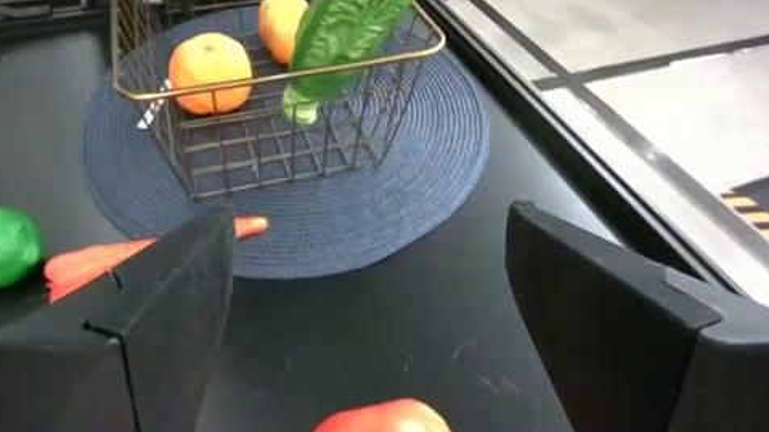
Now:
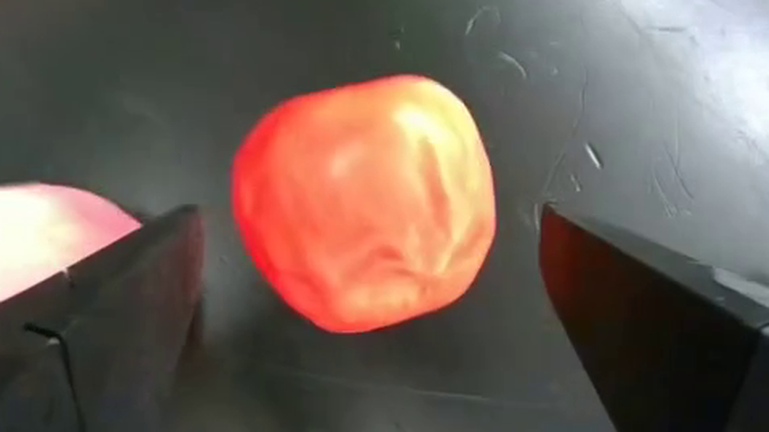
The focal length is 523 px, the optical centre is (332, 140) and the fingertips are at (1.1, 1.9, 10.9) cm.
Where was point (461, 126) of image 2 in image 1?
out of view
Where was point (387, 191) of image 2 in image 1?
out of view
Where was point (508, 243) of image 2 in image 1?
out of view
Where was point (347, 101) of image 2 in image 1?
[370, 416]
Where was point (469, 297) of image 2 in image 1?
out of view
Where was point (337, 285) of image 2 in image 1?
out of view
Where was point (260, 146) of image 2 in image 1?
out of view
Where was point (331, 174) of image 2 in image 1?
out of view
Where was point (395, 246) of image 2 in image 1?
out of view
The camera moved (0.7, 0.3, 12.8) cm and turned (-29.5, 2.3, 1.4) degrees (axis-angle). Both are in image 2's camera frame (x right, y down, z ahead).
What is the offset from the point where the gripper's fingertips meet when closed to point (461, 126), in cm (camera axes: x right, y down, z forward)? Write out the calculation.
In image 1: out of view, so can't triangulate
Estimated depth ≈ 13.1 cm
Right of the camera = (x − centre x) × depth / focal length = (461 − 332) × 13.1 / 523 = 3.2 cm
Down from the camera = (y − centre y) × depth / focal length = (126 − 140) × 13.1 / 523 = -0.4 cm
Offset = (right, down, depth) − fingertips = (3.2, -0.4, 13.1) − (1.1, 1.9, 10.9) = (2.1, -2.3, 2.2) cm
Between the fingers? no
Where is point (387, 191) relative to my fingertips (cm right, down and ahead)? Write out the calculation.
In image 1: out of view, so can't triangulate
Estimated depth ≈ 12.1 cm
Right of the camera = (x − centre x) × depth / focal length = (387 − 332) × 12.1 / 523 = 1.3 cm
Down from the camera = (y − centre y) × depth / focal length = (191 − 140) × 12.1 / 523 = 1.2 cm
Offset = (right, down, depth) − fingertips = (1.3, 1.2, 12.1) − (1.1, 1.9, 10.9) = (0.2, -0.7, 1.2) cm
Between the fingers? maybe
